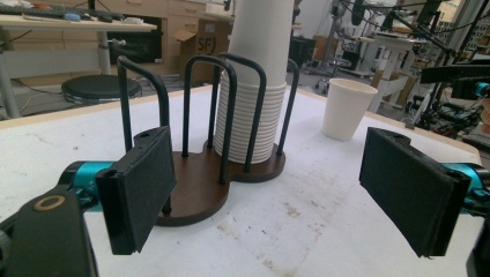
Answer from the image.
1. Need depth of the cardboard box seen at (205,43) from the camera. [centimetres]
The camera sees the cardboard box seen at (205,43) at a depth of 261.4 centimetres.
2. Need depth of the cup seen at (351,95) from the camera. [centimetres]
The camera sees the cup seen at (351,95) at a depth of 38.5 centimetres.
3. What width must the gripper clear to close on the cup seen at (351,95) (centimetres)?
The breadth of the cup seen at (351,95) is about 5.9 centimetres.
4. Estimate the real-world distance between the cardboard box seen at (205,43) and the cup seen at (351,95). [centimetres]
The cardboard box seen at (205,43) and the cup seen at (351,95) are 248.4 centimetres apart.
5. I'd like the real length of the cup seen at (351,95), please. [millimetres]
Taking its longest dimension, the cup seen at (351,95) measures about 108 millimetres.
